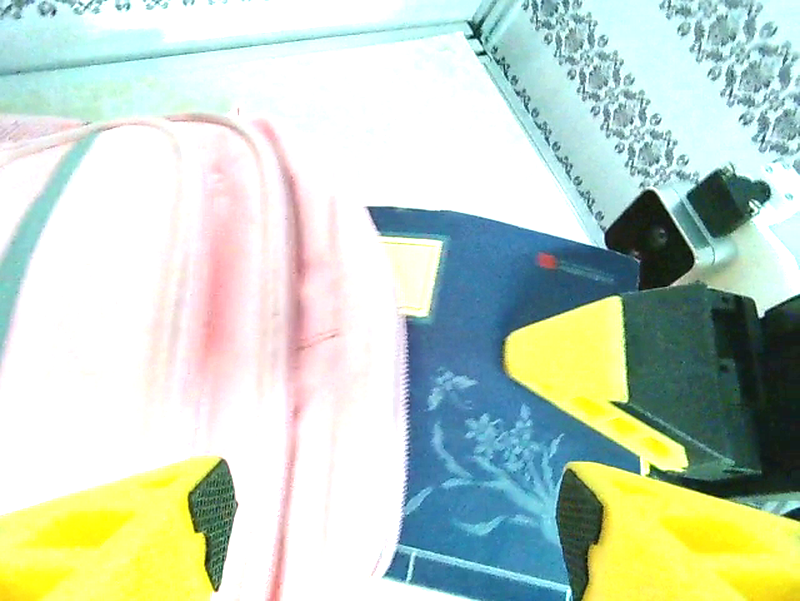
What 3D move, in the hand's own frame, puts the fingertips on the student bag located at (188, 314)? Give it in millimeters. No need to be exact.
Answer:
It's 66 millimetres left, 1 millimetre up and 68 millimetres forward.
